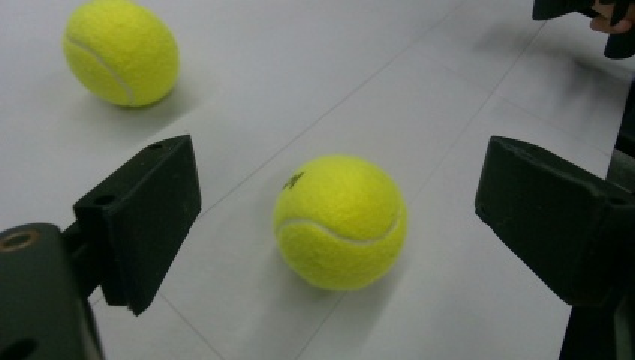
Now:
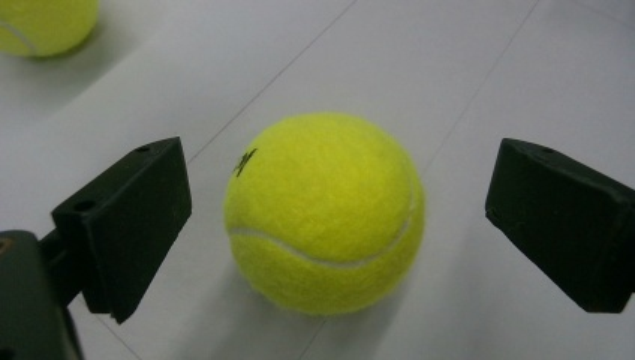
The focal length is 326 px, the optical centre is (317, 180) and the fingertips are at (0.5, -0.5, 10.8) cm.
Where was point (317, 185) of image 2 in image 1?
[344, 192]
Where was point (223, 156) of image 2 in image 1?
[260, 187]
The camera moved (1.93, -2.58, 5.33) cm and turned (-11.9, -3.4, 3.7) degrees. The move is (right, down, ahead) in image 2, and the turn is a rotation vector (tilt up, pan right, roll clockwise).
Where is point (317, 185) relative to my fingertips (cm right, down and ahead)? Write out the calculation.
In image 1: (344, 192)
Lens distortion: small
Corrected for the turn = (344, 192) rotated by (11.9, 3.4, -3.7) degrees = (363, 121)
Shift in y = 121 - 185 = -64 px
Pixels from centre = 121 - 180 = -59 px
Depth = (focal length * move down - pixels from centre * move ahead) / shift = (326 * (-2.58) - (-59) * 5.33) / (-64) = (-841.08 - (-314.47)) / (-64) = -526.61 / (-64) = 8.2 cm
Right of the camera = (x - centre x) * depth / focal length = (317 - 317) * 8.2 / 326 = 0.0 cm
Down from the camera = (y - centre y) * depth / focal length = (185 - 180) * 8.2 / 326 = 0.1 cm
Offset = (right, down, depth) - fingertips = (0.0, 0.1, 8.2) - (0.5, -0.5, 10.8) = (-0.5, 0.6, -2.6) cm
If I closed now, would that point be between the fingertips? maybe
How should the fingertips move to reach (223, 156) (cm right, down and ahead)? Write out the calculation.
In image 1: (260, 187)
Lens distortion: small
Corrected for the turn = (260, 187) rotated by (11.9, 3.4, -3.7) degrees = (277, 122)
Shift in x = 277 - 223 = 54 px
Pixels from centre = 277 - 317 = -40 px
Depth = (focal length * move right - pixels from centre * move ahead) / shift = (326 * 1.93 - (-40) * 5.33) / 54 = (629.18 - (-213.2)) / 54 = 842.38 / 54 = 15.6 cm
Right of the camera = (x - centre x) * depth / focal length = (223 - 317) * 15.6 / 326 = -4.5 cm
Down from the camera = (y - centre y) * depth / focal length = (156 - 180) * 15.6 / 326 = -1.1 cm
Offset = (right, down, depth) - fingertips = (-4.5, -1.1, 15.6) - (0.5, -0.5, 10.8) = (-5.0, -0.6, 4.8) cm
If I closed now, would that point be between the fingertips? no
